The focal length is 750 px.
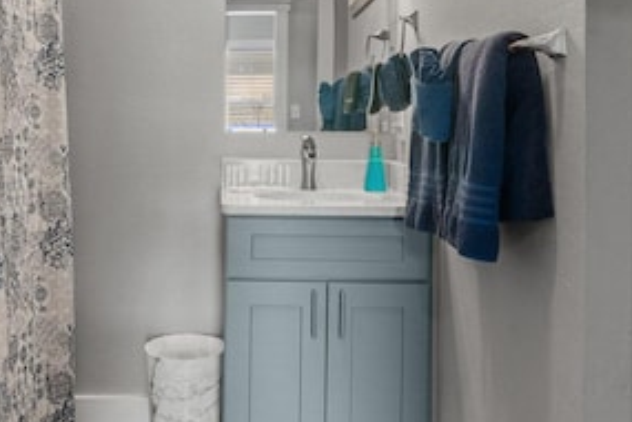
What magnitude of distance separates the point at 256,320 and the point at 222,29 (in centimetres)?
107

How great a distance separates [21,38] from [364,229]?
1.16 m

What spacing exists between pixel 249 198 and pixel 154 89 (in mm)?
606

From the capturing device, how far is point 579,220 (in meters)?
1.36

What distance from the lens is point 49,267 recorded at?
8.15 ft

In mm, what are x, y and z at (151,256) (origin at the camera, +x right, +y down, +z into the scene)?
(-604, 163, 2732)

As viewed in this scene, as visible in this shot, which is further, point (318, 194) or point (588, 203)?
point (318, 194)

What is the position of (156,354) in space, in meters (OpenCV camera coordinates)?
(-0.54, 0.48, 2.56)

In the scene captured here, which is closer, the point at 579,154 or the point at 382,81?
the point at 579,154

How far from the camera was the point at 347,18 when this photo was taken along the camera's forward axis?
270 cm

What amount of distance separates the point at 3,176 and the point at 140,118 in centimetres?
81

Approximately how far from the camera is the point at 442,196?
180 cm

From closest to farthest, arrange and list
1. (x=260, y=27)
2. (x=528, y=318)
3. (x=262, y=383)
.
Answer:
(x=528, y=318) < (x=262, y=383) < (x=260, y=27)

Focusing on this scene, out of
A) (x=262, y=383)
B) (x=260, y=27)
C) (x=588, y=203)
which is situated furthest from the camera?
(x=260, y=27)

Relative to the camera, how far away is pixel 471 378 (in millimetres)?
2010

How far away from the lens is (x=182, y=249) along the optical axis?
2.74 meters

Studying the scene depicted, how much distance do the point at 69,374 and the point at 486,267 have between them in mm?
1520

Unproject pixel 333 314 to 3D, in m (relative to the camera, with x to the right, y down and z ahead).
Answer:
(0.04, 0.29, 2.27)

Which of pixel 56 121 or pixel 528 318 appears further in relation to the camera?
pixel 56 121

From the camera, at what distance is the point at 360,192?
8.99 feet

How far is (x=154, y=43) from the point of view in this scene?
2647mm

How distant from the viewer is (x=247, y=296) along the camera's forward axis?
224 centimetres

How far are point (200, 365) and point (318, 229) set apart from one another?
630 millimetres
